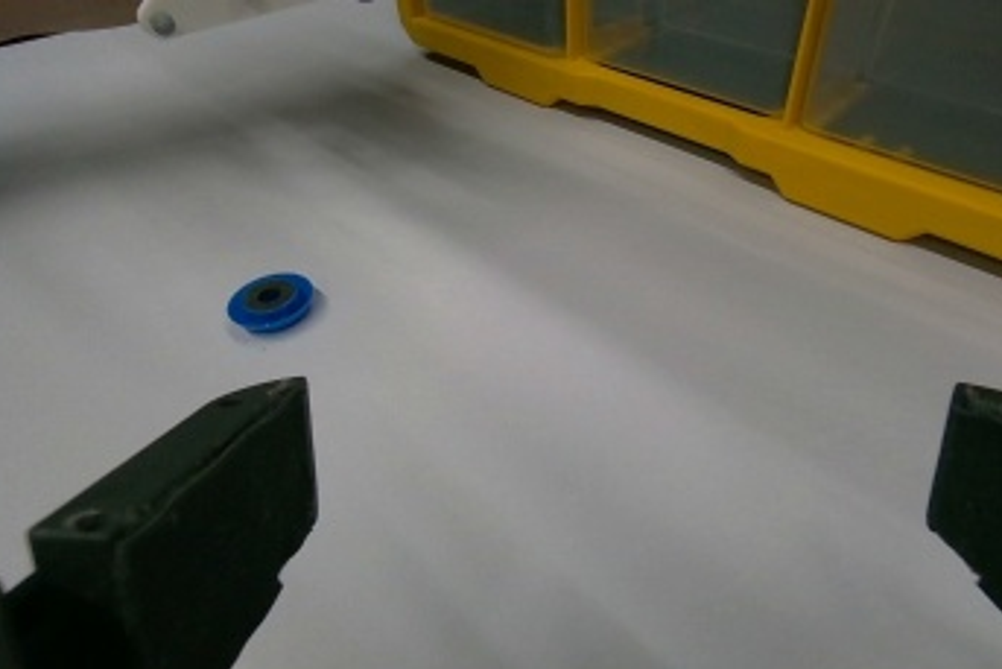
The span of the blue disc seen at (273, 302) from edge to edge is 2.9 cm.
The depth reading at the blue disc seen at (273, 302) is 22.3 cm.
